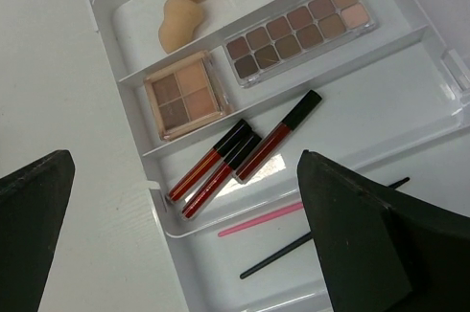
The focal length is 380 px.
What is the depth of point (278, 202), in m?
0.329
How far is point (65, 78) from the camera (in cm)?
44.4
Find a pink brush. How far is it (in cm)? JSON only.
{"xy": [234, 231], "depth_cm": 33.7}
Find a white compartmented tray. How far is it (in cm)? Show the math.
Position in the image: (398, 92)
Endpoints: (132, 133), (436, 32)
Size in the image = sqrt((436 - 132)**2 + (133 - 32)**2) = 320 px
Real size ~ 26.9 cm
Depth = focal length * real size / size in the image = 380 * 26.9 / 320 = 31.9 cm
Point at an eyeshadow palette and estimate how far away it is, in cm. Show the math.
Position in the image: (334, 16)
Endpoints: (232, 67), (363, 2)
Size in the image = sqrt((363 - 232)**2 + (67 - 2)**2) = 146 px
Real size ~ 12.7 cm
Depth = focal length * real size / size in the image = 380 * 12.7 / 146 = 33.1 cm
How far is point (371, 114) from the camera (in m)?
0.315
